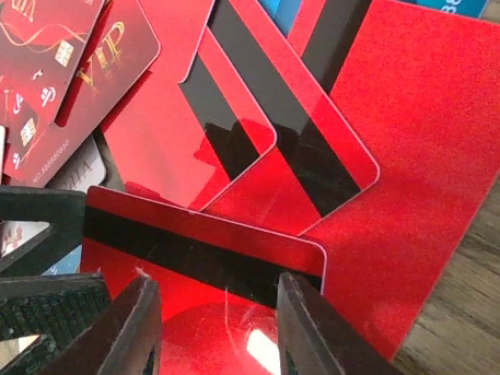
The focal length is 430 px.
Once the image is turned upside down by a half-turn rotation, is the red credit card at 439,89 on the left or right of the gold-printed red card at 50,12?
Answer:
left
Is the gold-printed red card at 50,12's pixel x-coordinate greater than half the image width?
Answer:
no
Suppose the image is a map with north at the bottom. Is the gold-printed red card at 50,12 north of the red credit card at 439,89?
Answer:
no
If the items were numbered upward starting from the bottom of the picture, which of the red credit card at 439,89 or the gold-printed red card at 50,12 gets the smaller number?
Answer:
the red credit card
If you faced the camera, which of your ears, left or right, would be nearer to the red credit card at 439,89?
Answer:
left
